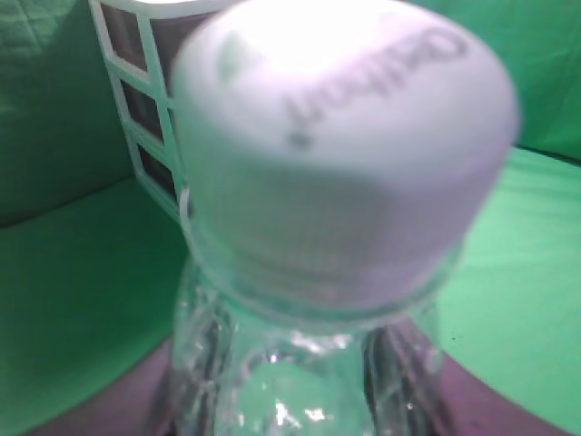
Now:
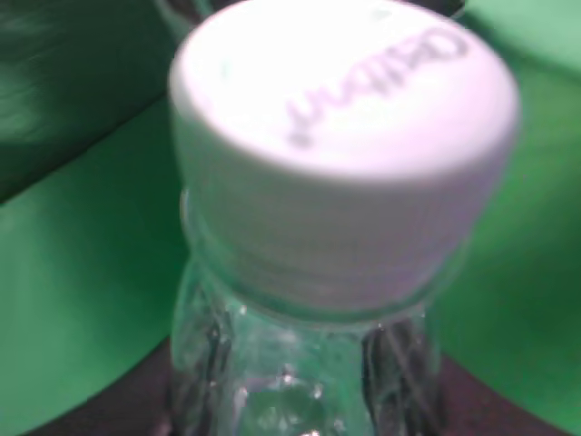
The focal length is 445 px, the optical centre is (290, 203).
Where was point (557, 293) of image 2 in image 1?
hidden
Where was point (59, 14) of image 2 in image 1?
[31, 99]
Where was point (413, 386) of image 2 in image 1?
on the gripper
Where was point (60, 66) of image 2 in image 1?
[17, 143]
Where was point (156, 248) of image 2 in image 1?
[69, 322]
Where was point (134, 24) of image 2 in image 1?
[98, 121]
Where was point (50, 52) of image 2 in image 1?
[12, 129]
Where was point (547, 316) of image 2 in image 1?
hidden
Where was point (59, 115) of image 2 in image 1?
[1, 186]
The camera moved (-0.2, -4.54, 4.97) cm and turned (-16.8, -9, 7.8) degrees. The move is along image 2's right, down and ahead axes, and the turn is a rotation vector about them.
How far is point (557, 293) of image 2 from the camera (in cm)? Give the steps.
Match in image 1: hidden, so can't triangulate
Depth ≈ 35.0 cm
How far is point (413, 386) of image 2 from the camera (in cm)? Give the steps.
Match in image 1: it moves with the camera, so can't triangulate
Depth ≈ 7.3 cm
